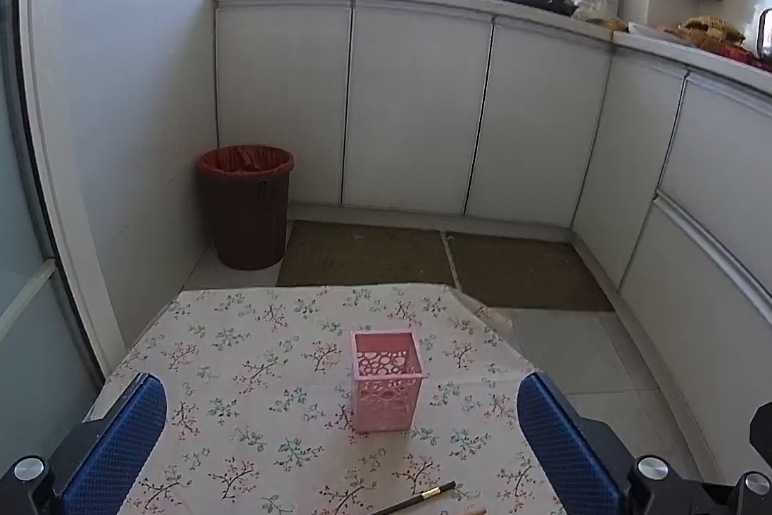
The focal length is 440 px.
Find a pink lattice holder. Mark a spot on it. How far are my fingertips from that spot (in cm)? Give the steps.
Where the fingertips would meet: at (343, 370), depth: about 13.1 cm
Pink lattice holder: at (388, 399), depth: about 45.5 cm
Forward = object depth - fingertip depth = 45.5 - 13.1 = 32.4 cm
Right of the fingertips: about 4.9 cm
Down from the fingertips: about 12.0 cm
Straight-line distance = sqrt(forward^2 + right^2 + down^2) = sqrt(32.4^2 + 4.9^2 + 12.0^2) = 34.9 cm
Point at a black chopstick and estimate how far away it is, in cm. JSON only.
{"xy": [405, 504], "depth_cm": 40.2}
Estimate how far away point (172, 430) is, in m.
0.466
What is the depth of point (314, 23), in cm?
109.9
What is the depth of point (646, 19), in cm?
114.4
